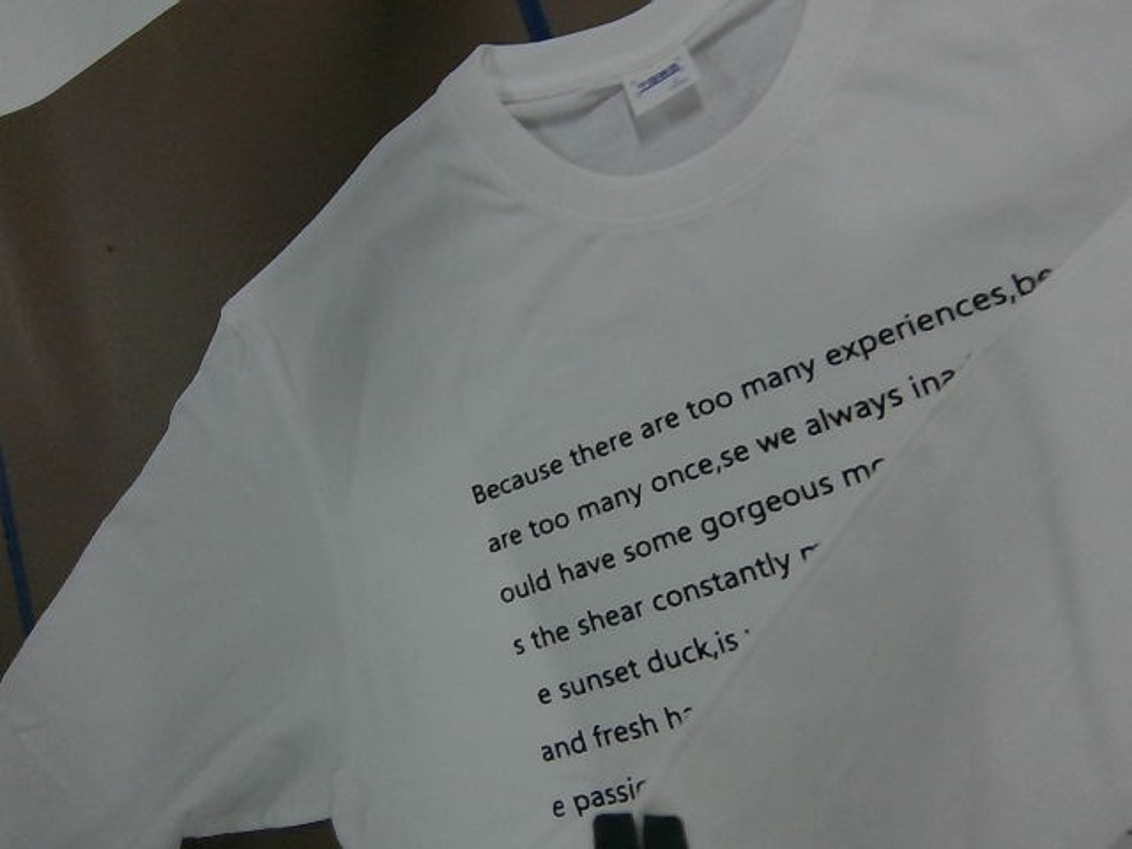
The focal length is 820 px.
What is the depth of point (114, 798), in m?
0.43
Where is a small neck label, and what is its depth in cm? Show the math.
Pixel: (658, 84)
Edge pixels: (628, 98), (694, 67)
Apparent size = √((694 - 628)² + (98 - 67)²) = 73 px
Physical size ≈ 3.0 cm
Distance = focal length · physical size / apparent size = 820 · 3.0 / 73 = 33.7 cm
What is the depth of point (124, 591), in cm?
43.9
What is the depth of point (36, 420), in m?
0.47
